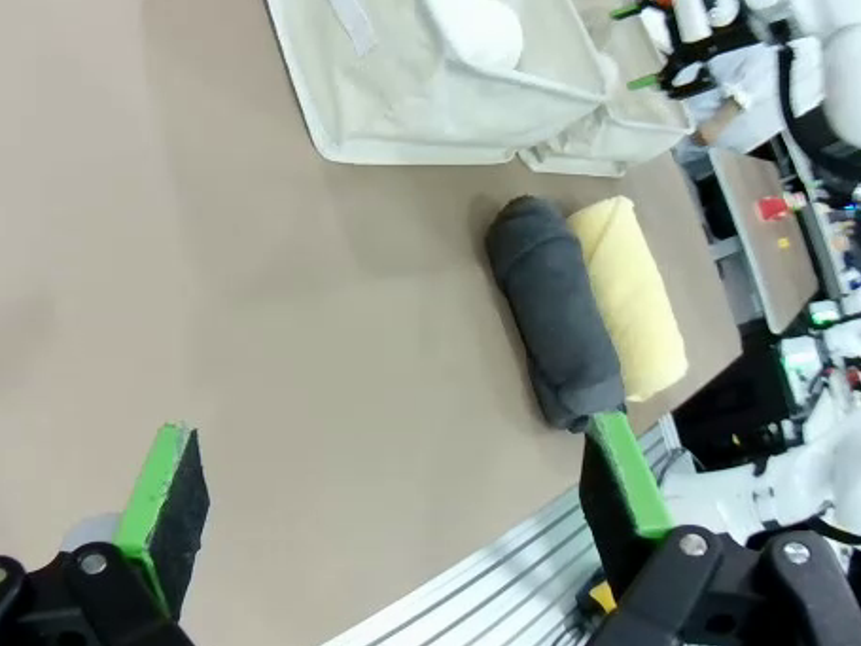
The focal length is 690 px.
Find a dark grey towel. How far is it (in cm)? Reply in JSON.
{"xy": [532, 247], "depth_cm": 57.3}
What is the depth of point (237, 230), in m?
0.43
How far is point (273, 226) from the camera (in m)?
0.45
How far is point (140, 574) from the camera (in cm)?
9.6
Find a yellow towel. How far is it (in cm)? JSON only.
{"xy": [625, 279], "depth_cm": 69.2}
